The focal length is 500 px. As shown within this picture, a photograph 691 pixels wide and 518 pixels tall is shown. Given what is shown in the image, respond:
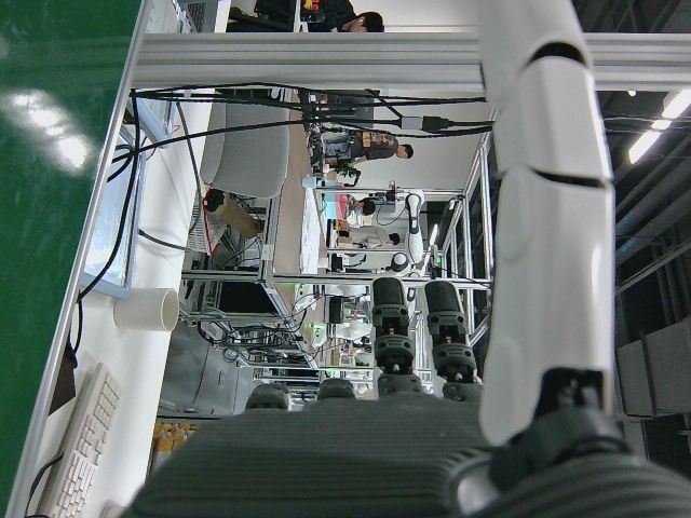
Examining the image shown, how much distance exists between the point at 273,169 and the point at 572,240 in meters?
1.845

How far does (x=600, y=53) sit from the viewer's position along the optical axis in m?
0.541

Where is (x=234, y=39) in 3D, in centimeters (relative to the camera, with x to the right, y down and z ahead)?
(-12.8, -25.5, 57.1)

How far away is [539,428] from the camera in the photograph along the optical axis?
8.8 cm

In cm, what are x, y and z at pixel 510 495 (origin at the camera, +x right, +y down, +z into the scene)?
(2.7, 3.8, 8.1)

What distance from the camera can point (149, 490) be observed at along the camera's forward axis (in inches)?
5.22

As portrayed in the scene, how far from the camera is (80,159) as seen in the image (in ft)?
1.149

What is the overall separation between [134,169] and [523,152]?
0.615 meters

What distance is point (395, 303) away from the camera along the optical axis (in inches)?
12.42

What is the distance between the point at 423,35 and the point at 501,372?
52.9 centimetres

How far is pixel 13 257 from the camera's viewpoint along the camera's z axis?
281 millimetres

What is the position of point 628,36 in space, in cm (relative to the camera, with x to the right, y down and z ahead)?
(30.8, -24.8, 54.4)

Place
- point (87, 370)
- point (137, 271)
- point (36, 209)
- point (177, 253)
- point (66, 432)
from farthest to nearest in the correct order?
point (177, 253), point (137, 271), point (87, 370), point (66, 432), point (36, 209)

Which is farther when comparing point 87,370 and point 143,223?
point 143,223

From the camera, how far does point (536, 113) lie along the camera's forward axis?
0.142m

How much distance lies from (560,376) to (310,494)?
0.069 metres

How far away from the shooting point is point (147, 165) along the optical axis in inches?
41.72

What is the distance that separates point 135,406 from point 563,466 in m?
1.096

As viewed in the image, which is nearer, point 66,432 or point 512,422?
point 512,422

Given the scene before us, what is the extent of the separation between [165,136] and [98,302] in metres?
0.333

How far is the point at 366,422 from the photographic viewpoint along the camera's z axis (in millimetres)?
165

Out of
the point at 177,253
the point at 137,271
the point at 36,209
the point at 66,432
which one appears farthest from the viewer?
the point at 177,253

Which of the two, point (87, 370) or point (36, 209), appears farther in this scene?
point (87, 370)
